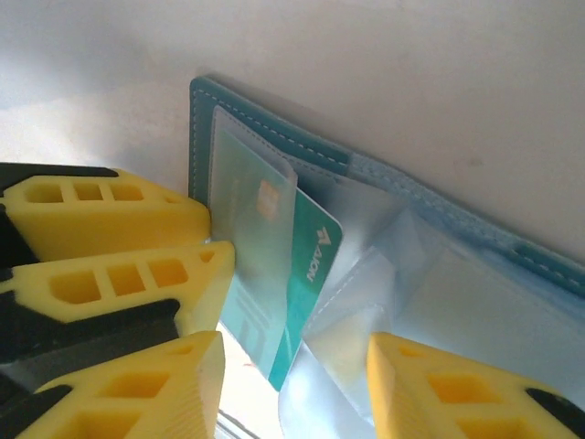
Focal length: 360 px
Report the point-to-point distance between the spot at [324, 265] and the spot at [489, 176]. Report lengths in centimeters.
They're about 4.6 centimetres apart.
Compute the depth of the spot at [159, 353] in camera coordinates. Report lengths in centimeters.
The spot at [159, 353] sits about 7.6 centimetres away.
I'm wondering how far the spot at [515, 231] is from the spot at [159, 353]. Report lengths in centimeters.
It comes to 8.3 centimetres.
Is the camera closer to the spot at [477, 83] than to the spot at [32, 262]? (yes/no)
yes
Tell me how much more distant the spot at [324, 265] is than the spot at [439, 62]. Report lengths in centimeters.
by 2.5 centimetres
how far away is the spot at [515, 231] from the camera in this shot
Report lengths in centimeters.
The camera is 8.0 centimetres from the spot at [515, 231].
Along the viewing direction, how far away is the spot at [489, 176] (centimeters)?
I'd estimate 7.8 centimetres.
